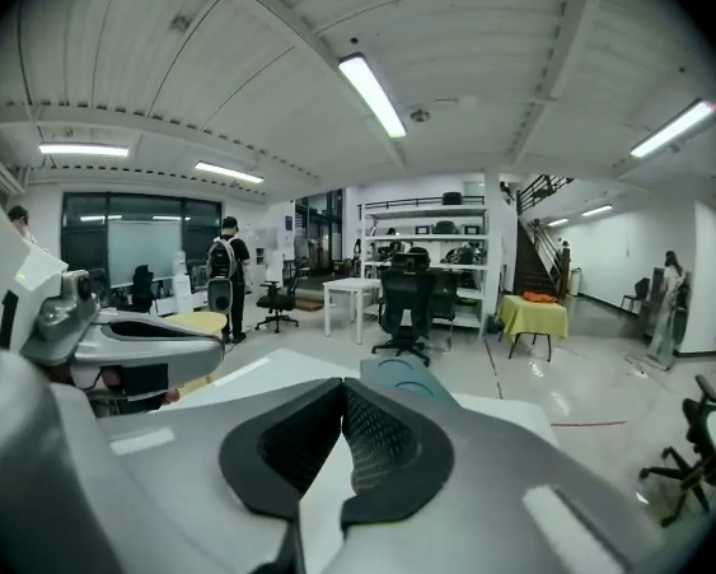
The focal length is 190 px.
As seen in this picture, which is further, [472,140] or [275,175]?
[275,175]

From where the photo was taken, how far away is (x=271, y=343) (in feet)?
7.702

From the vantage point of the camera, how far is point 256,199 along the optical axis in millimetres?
4322

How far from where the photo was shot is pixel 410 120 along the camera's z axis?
6.561ft

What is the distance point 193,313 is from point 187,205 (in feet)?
12.770

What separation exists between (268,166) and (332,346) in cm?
312.2

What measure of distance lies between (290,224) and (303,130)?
359.1 centimetres

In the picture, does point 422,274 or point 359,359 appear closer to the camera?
point 422,274

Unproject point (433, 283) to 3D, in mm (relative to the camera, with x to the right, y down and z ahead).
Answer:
(663, -34, 1641)

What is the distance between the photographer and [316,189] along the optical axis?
4.065 meters

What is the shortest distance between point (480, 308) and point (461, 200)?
68.26 inches

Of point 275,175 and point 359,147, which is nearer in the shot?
point 359,147

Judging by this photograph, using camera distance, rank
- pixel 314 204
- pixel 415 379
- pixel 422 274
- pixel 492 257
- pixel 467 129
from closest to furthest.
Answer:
pixel 415 379 → pixel 422 274 → pixel 467 129 → pixel 492 257 → pixel 314 204

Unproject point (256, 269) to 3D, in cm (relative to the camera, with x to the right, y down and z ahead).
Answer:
(-250.7, -44.6, 435.3)

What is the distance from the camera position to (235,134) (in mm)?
1944

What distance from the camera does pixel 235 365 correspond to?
177.0 cm

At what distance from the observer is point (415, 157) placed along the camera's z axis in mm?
2993

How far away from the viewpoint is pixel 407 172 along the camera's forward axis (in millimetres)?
3225

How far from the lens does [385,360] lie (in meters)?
0.468

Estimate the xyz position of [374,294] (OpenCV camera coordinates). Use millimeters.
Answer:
(337, 154, 3882)

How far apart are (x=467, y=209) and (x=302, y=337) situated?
2.988 meters

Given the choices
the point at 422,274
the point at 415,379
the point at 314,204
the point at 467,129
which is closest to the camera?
the point at 415,379

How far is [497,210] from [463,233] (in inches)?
30.16
